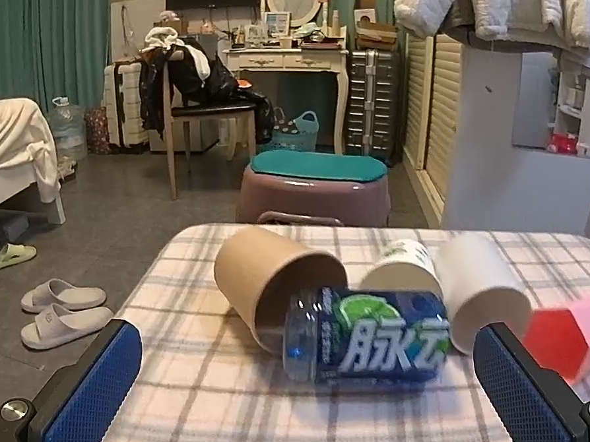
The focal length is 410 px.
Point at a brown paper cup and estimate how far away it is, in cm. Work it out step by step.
Location: (261, 268)
Endpoints: (237, 312), (303, 245)
Size in pixels = √((303 − 237)² + (312 − 245)²) = 94 px
True size ≈ 7.1 cm
Depth = focal length × true size / size in pixels = 410 × 7.1 / 94 = 31.0 cm
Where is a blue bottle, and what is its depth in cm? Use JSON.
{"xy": [389, 339], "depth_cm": 25.1}
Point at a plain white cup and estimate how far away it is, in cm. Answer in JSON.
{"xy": [484, 291], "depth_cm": 28.0}
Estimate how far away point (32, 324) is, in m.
0.959
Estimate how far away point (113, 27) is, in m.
2.745
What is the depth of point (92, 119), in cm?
266.5
